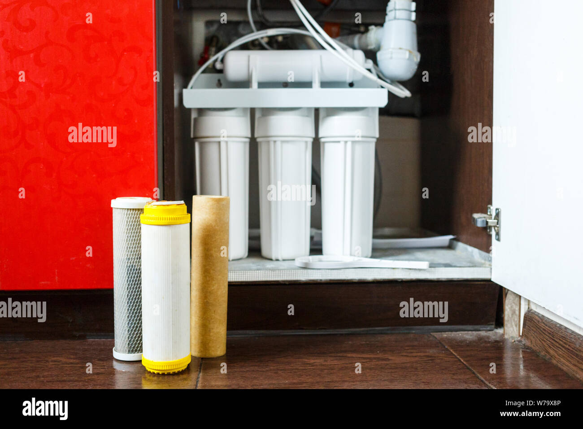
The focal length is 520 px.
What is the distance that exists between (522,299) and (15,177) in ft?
3.13

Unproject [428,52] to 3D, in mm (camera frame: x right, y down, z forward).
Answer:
(364, -431, 1374)

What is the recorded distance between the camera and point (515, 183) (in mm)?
915

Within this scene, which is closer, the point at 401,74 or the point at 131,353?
the point at 131,353

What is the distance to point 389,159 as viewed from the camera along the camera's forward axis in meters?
1.50

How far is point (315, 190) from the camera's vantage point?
1465 millimetres

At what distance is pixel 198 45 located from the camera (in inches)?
54.9

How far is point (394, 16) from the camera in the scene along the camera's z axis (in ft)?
3.80

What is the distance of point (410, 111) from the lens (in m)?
1.47

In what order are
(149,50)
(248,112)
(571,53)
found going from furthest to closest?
1. (248,112)
2. (149,50)
3. (571,53)

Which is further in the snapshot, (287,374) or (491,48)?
(491,48)

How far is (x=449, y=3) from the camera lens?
4.09 ft

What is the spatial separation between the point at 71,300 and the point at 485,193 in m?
0.84

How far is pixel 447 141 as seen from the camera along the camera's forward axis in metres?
1.29

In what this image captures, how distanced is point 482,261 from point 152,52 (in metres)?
0.76

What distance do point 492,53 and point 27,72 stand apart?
0.87 meters

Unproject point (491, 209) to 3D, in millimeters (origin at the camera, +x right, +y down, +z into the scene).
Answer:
(393, -9, 1014)

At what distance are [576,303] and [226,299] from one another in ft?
1.77

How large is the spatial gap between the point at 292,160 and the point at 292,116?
0.31ft

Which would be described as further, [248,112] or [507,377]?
[248,112]

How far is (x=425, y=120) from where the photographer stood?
1436mm

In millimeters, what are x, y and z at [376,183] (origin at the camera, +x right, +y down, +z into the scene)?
(245, -89, 1489)

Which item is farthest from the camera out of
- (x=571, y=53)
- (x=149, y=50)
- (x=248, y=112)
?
(x=248, y=112)
